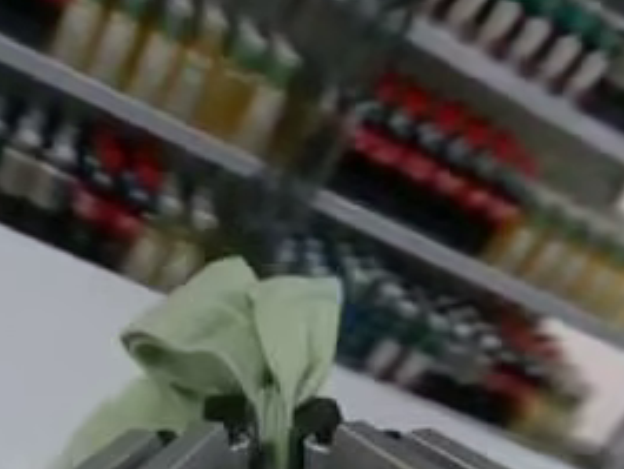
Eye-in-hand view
| distance camera to the point at <498, 81> | 1.53 m |
| distance camera to the point at <542, 253> | 1.70 m |
| distance camera to the point at <505, 359> | 1.77 m |
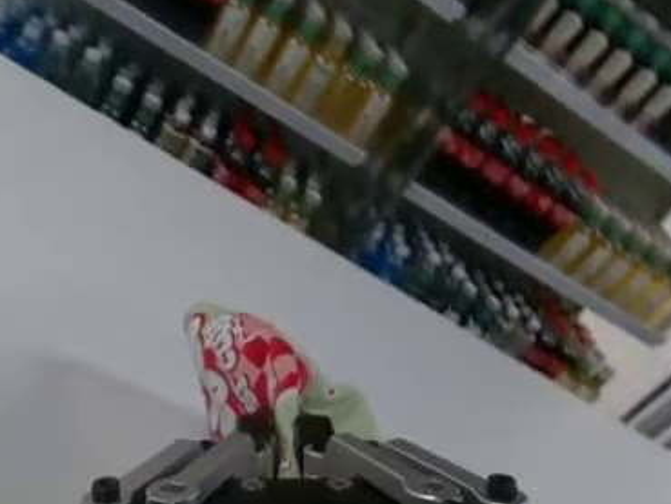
| distance camera to the point at <573, 268> | 1.63 m |
| distance camera to the point at <406, 211> | 1.74 m |
| distance camera to the point at <246, 237> | 0.51 m |
